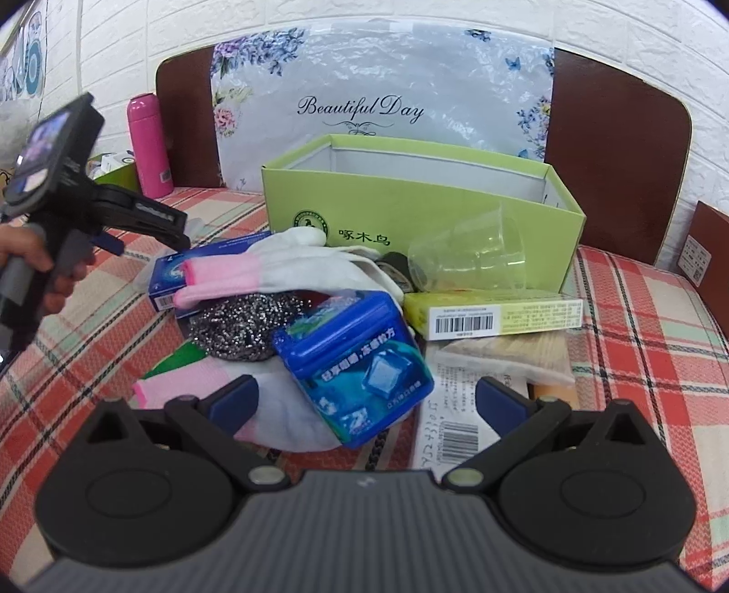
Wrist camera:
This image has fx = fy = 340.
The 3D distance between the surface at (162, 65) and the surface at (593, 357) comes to 0.759 m.
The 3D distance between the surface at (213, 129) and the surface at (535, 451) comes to 0.581 m.
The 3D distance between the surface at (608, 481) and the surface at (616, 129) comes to 0.428 m.
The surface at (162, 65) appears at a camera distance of 0.428 m.
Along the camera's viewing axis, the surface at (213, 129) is 0.465 m out.
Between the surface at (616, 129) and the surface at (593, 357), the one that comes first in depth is the surface at (593, 357).
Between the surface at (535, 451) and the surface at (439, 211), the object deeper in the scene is the surface at (439, 211).
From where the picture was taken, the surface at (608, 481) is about 0.045 m away.
